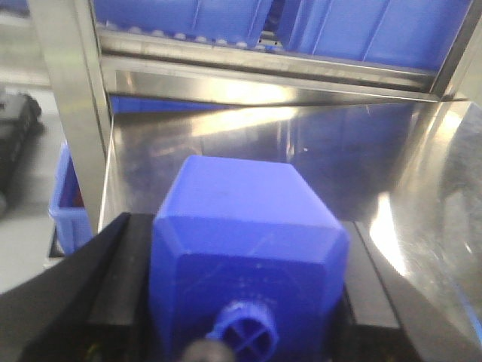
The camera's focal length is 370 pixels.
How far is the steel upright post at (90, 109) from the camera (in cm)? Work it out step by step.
Real span ≈ 6.6 cm
Endpoints: (60, 117), (109, 105)
Span in the image = sqrt((109 - 60)^2 + (117 - 105)^2) = 50 px
Distance = focal length * real span / span in the image = 370 * 6.6 / 50 = 48.8 cm
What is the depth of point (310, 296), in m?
0.076
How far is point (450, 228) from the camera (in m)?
0.415
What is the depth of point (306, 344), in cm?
7.9
